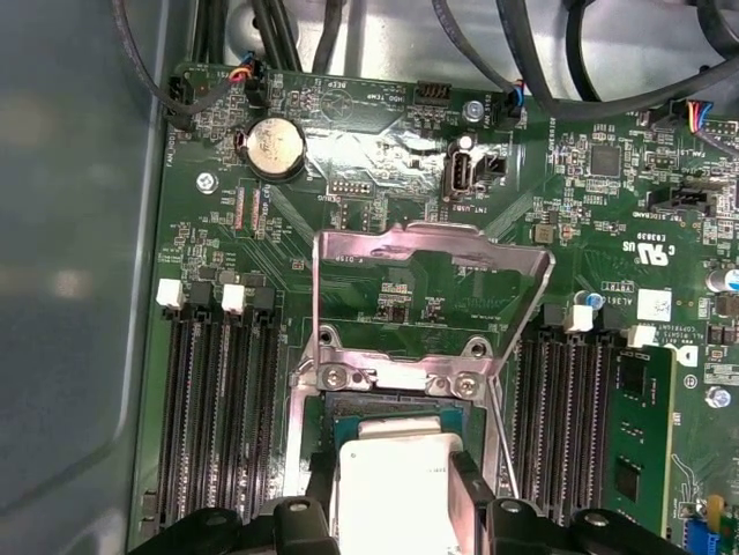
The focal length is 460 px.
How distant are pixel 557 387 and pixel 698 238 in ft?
0.26

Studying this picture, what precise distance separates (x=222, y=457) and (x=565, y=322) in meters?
0.13

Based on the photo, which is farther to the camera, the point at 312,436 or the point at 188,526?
the point at 312,436

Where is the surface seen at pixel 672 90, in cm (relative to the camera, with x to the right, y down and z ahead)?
(11.0, -6.9, 16.3)

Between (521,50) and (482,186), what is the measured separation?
5.1cm

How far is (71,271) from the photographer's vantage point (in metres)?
0.12

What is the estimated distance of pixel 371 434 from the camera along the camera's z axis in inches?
6.10

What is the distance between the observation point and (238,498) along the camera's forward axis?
159 mm

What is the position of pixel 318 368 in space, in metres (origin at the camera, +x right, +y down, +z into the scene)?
(-0.017, 0.030, 0.158)

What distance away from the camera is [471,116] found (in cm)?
16.9

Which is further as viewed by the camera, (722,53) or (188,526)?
(722,53)

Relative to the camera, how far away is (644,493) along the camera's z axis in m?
0.14

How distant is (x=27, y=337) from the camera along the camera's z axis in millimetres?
104

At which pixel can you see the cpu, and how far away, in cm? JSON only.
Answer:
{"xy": [393, 468], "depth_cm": 14.9}

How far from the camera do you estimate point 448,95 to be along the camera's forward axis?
16.7cm

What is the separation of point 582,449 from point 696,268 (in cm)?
8.1

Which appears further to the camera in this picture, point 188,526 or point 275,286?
point 275,286

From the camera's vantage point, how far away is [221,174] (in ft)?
0.54
